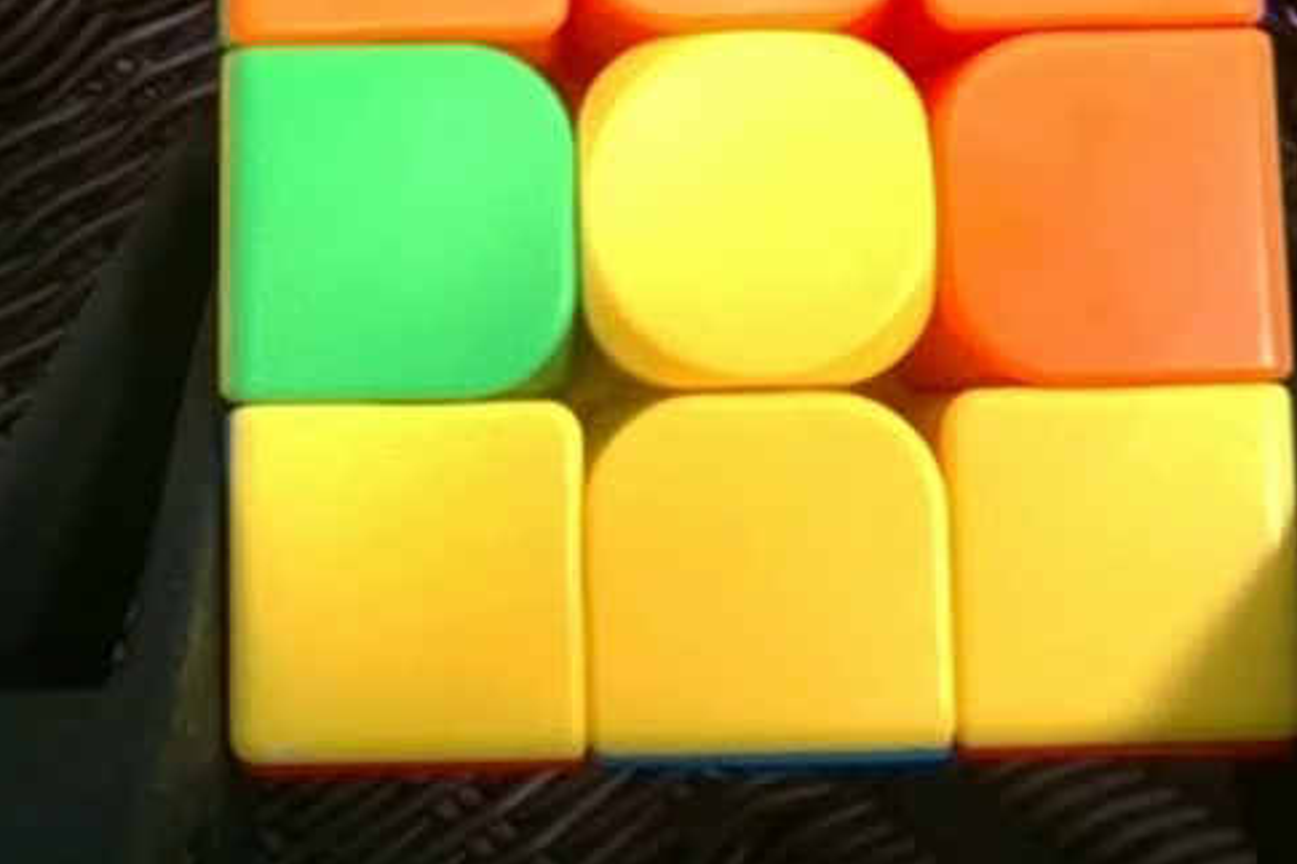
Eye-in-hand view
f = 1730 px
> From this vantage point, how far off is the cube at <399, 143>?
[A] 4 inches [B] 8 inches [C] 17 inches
A
